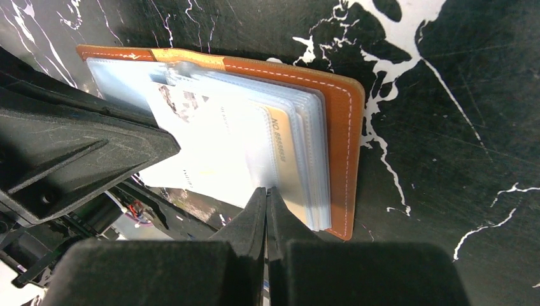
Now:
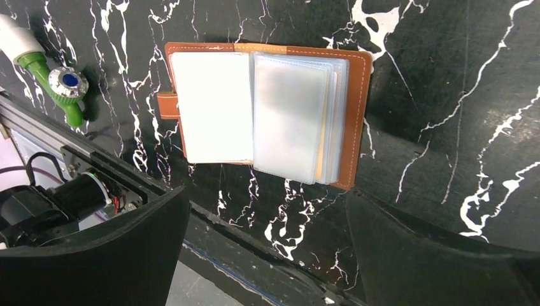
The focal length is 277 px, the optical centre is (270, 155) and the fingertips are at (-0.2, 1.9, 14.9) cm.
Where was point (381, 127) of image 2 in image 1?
[418, 179]
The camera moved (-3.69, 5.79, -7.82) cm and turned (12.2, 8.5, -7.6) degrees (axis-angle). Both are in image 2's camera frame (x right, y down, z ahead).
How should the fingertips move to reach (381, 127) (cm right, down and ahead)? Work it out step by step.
Match in image 1: (418, 179)
Lens distortion: small
With the camera's turn undone = (418, 179) rotated by (-12.2, -8.5, 7.6) degrees = (366, 254)
Parallax in y = 254 - 127 = 127 px
Pixels from centre = 254 - 155 = 99 px
Depth = (focal length × move down - pixels from centre × move ahead) / parallax = (277 × 5.79 - 99 × (-7.82)) / 127 = (1603.83 - (-774.18)) / 127 = 2378.01 / 127 = 18.7 cm
Right of the camera = (x - centre x) × depth / focal length = (381 - 270) × 18.7 / 277 = 7.5 cm
Down from the camera = (y - centre y) × depth / focal length = (127 - 155) × 18.7 / 277 = -1.9 cm
Offset = (right, down, depth) - fingertips = (7.5, -1.9, 18.7) - (-0.2, 1.9, 14.9) = (7.7, -3.8, 3.8) cm
If I closed now, would that point be between the fingertips? no
